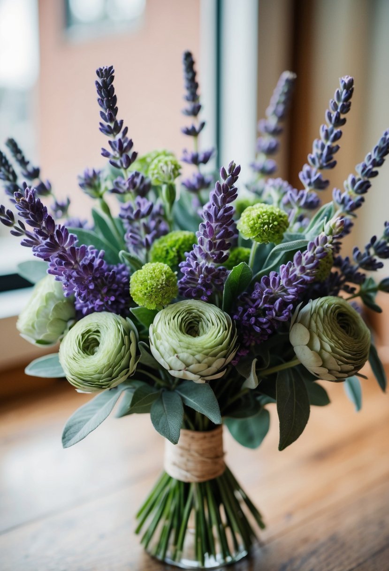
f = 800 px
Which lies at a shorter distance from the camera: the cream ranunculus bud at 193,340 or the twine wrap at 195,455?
the cream ranunculus bud

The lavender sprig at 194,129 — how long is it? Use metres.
0.099 metres

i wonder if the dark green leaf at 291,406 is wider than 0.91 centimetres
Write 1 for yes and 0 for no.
1

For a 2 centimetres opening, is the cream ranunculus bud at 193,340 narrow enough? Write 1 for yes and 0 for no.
0

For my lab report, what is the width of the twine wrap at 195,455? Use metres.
0.039 metres

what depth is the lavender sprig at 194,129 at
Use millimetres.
561 millimetres

